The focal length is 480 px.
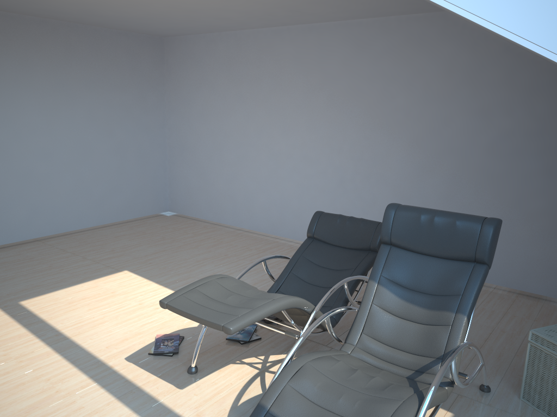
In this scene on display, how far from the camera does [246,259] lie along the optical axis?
6.07 metres

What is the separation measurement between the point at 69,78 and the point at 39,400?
486 cm

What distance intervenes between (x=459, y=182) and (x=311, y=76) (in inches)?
91.5

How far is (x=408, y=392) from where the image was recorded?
2.39m

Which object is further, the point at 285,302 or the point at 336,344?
the point at 336,344

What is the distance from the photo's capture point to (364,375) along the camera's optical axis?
102 inches

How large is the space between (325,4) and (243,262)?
3.08 m

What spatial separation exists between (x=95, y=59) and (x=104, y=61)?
0.15 meters

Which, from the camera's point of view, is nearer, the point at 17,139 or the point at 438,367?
the point at 438,367

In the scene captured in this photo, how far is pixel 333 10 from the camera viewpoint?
5251mm

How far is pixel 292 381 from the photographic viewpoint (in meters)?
2.47

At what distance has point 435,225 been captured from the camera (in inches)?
123

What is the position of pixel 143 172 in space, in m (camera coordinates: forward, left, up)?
(7.89, 2.20, 0.59)

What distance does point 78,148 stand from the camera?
6.91 metres

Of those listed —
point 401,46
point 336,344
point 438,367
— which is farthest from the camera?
point 401,46

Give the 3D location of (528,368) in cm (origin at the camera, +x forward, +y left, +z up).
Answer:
(319, -165, -106)

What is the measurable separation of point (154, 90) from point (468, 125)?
493 cm

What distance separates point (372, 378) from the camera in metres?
2.56

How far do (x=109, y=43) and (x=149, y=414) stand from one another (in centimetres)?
573

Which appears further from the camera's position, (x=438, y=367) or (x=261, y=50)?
(x=261, y=50)

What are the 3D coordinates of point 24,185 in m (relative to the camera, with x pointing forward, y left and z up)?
(6.38, 3.36, 0.31)

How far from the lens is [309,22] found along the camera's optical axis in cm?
607

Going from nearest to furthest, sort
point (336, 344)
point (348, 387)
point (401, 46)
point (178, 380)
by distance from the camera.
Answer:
point (348, 387)
point (178, 380)
point (336, 344)
point (401, 46)
